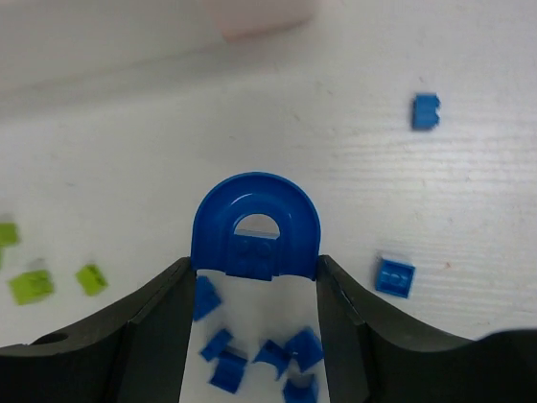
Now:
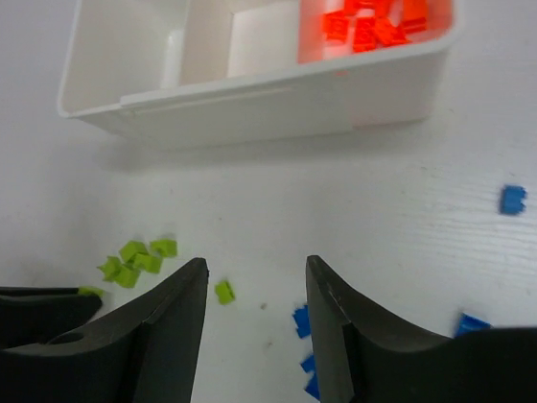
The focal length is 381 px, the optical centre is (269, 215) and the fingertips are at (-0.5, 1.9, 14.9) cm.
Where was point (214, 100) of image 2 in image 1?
out of view
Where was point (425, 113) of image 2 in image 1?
[311, 10]
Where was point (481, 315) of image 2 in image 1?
[403, 257]
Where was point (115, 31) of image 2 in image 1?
out of view
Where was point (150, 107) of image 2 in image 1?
out of view
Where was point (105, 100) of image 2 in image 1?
out of view
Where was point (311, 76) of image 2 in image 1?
out of view
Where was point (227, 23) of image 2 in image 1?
out of view
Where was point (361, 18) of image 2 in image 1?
out of view
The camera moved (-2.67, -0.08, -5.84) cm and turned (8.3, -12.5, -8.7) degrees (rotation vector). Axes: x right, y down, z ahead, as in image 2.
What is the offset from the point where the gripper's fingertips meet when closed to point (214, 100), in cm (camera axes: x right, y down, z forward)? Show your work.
Same point in image 1: out of view, so can't triangulate
Depth: about 22.5 cm
Right of the camera = (x - centre x) * depth / focal length = (214 - 269) * 22.5 / 381 = -3.2 cm
Down from the camera = (y - centre y) * depth / focal length = (100 - 215) * 22.5 / 381 = -6.8 cm
From the fingertips = (right, down, depth) - fingertips = (-3.2, -6.8, 22.5) - (-0.5, 1.9, 14.9) = (-2.7, -8.7, 7.6) cm
Between the fingers? no
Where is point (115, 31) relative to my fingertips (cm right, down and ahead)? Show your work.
Same point in image 1: out of view, so can't triangulate
Depth: about 31.3 cm
Right of the camera: about -12.8 cm
Down from the camera: about -15.4 cm
From the fingertips = (right, down, depth) - fingertips = (-12.8, -15.4, 31.3) - (-0.5, 1.9, 14.9) = (-12.3, -17.3, 16.4) cm
Between the fingers? no
